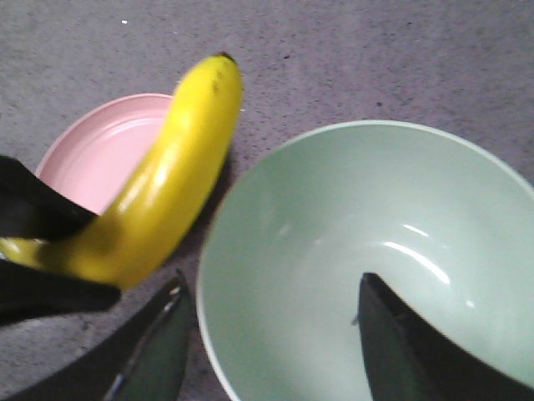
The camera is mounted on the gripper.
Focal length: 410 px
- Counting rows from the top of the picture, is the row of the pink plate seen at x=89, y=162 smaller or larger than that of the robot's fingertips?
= smaller
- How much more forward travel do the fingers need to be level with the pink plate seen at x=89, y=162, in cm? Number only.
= 34.0
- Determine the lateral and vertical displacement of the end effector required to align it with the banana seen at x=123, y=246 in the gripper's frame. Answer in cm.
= left by 7.6 / down by 3.1
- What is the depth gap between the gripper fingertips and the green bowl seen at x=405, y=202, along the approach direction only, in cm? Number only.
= 17.6
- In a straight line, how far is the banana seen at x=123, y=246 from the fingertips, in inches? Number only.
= 4.9
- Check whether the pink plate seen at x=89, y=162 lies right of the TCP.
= nope
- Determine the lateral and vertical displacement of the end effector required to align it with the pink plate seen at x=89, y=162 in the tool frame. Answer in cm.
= left by 19.5 / down by 5.8
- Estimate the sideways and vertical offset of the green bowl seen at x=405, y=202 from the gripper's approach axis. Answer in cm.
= right by 10.0 / down by 4.1
